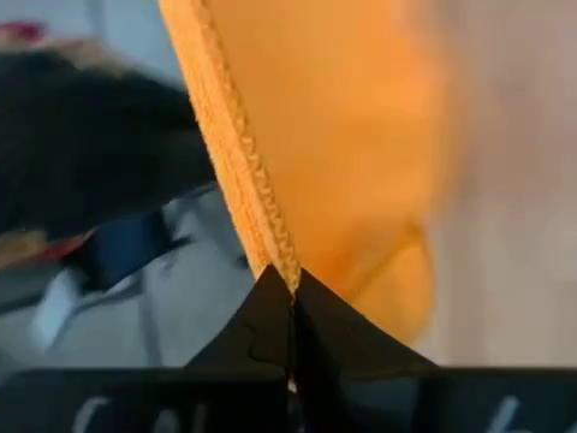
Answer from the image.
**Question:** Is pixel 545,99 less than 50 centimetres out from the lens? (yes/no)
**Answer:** Yes.

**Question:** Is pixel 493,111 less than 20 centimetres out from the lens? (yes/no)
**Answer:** No.

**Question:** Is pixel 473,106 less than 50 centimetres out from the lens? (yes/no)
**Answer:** Yes.

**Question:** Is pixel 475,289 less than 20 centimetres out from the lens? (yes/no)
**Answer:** No.

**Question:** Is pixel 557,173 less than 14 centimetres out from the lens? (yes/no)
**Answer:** No.

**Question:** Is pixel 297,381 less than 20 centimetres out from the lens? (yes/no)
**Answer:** Yes.

